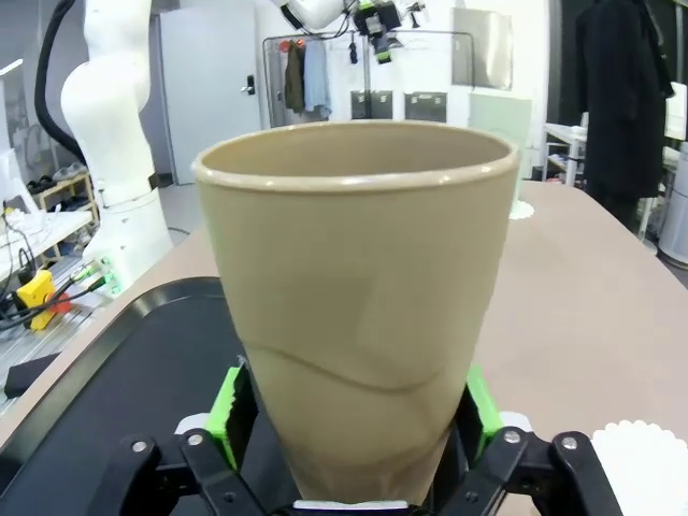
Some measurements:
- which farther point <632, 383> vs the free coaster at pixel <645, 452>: point <632, 383>
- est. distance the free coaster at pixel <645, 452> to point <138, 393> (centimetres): 32
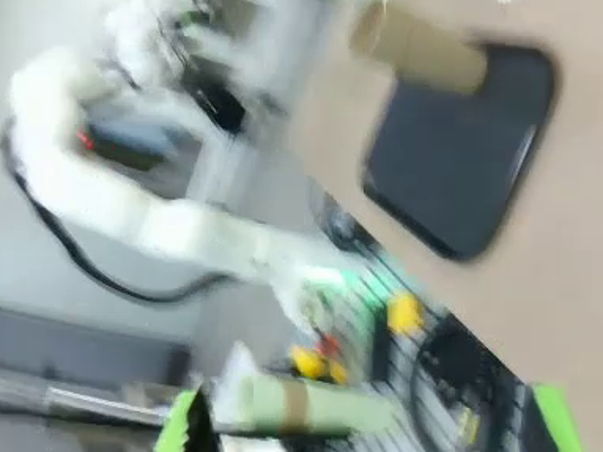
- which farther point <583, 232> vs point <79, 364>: point <79, 364>
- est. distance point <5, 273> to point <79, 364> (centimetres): 105
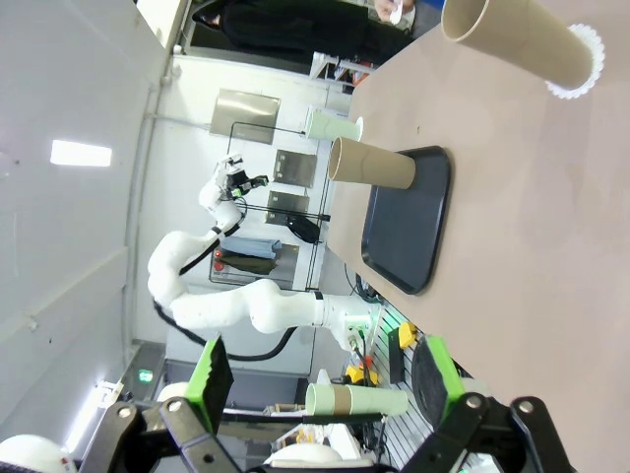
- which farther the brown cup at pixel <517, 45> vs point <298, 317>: point <298, 317>
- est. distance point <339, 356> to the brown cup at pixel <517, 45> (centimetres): 362
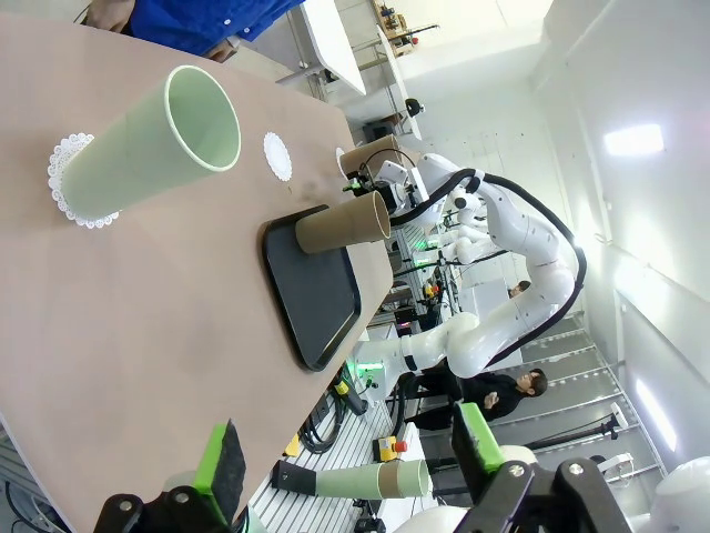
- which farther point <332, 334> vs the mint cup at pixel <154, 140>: point <332, 334>
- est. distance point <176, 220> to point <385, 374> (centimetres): 89
